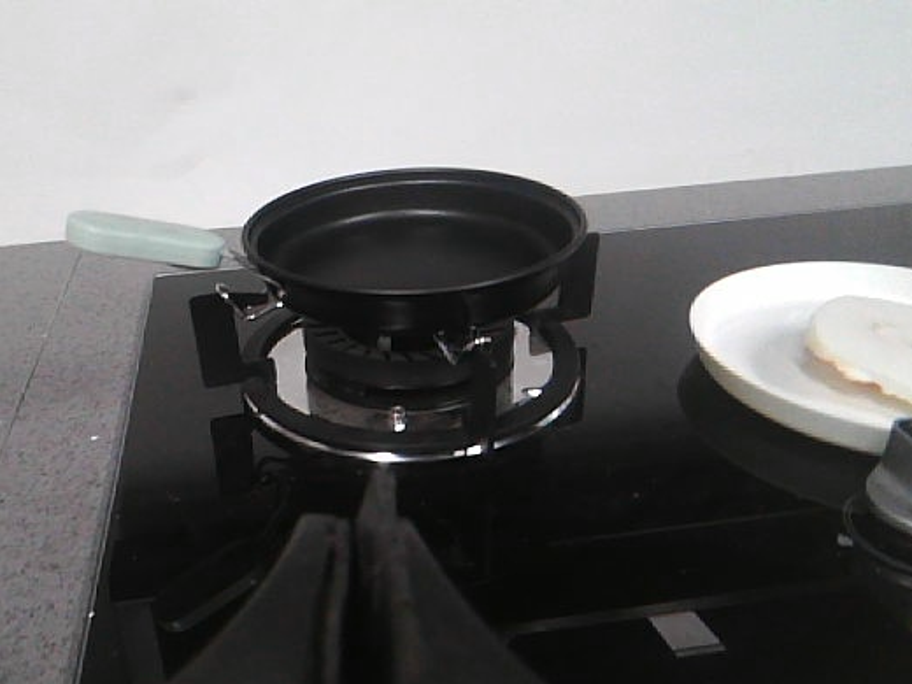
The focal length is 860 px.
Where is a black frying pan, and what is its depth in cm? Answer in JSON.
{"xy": [395, 249], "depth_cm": 47.2}
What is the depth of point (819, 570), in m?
0.320
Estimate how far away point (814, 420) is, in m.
0.381
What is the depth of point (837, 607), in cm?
30.5
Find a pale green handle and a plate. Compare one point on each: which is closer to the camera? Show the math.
Pale green handle: at (114, 235), depth ≈ 34.5 cm
Plate: at (751, 316), depth ≈ 48.3 cm
Comparison: 34.5 < 48.3
Answer: pale green handle
